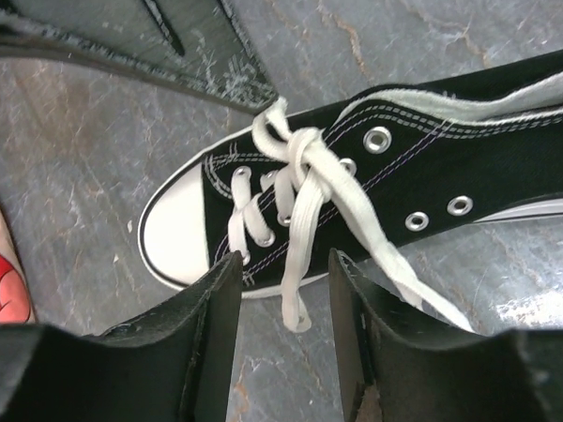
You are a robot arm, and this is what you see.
### Compute the depth of the spot at (x=142, y=174) in camera coordinates. Report lengths in cm. Use a full sentence.
From the look of it, the spot at (x=142, y=174) is 26.0 centimeters from the camera.

### Depth to the spot at (x=155, y=56), please. Report lengths in cm. Use a full sentence.
The distance from the camera to the spot at (x=155, y=56) is 11.7 centimeters.

### Distance, the spot at (x=210, y=373) to the spot at (x=142, y=174)? Report lengths in cm. Use a full sentence.
A string stretched from the spot at (x=210, y=373) to the spot at (x=142, y=174) would measure 20.4 centimeters.

